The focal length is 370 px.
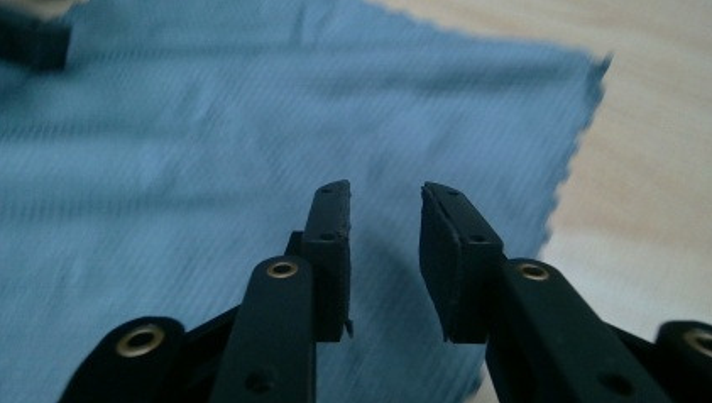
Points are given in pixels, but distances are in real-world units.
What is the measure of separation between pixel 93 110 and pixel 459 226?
0.518 ft

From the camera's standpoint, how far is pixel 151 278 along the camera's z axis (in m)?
0.119

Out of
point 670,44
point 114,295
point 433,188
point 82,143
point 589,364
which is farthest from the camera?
point 670,44

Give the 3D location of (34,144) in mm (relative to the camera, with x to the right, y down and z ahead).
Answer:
(-128, -23, 146)

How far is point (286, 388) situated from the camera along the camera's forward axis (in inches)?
1.77

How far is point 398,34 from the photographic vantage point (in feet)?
0.564

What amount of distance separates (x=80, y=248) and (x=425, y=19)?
0.173 m

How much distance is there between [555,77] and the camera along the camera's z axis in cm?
15.8

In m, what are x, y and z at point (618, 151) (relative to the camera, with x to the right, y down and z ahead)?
(0.100, -0.019, 0.140)

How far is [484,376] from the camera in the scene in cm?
8.9

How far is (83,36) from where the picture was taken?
17.6 centimetres

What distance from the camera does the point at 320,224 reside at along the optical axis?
3.12 inches

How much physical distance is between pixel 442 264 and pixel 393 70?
0.107 m

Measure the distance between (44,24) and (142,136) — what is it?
63 millimetres

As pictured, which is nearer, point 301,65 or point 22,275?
point 22,275

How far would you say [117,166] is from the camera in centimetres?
13.9

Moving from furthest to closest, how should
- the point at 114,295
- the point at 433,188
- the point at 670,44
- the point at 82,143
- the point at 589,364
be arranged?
1. the point at 670,44
2. the point at 82,143
3. the point at 114,295
4. the point at 433,188
5. the point at 589,364

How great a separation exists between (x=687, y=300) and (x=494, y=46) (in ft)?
0.399

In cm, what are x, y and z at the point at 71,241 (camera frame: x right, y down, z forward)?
(-9.8, 1.4, 12.6)

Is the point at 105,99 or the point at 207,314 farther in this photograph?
the point at 105,99

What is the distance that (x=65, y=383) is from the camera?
10.6cm

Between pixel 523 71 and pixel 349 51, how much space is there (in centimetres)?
7.7

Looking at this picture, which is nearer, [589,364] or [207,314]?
[589,364]
